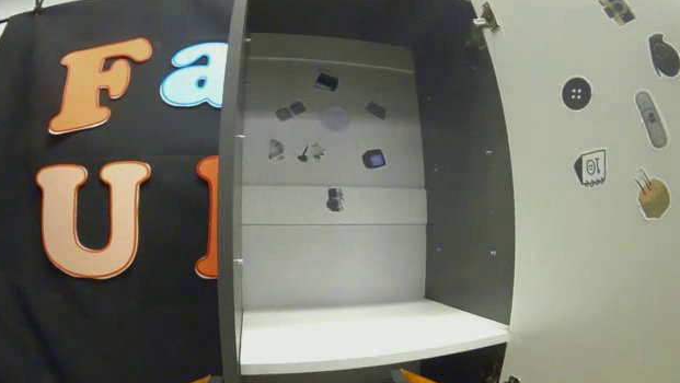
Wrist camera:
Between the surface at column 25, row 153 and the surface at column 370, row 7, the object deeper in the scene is the surface at column 25, row 153.
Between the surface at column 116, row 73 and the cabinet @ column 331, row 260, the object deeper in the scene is the surface at column 116, row 73.
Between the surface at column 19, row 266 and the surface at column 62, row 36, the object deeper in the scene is the surface at column 62, row 36.
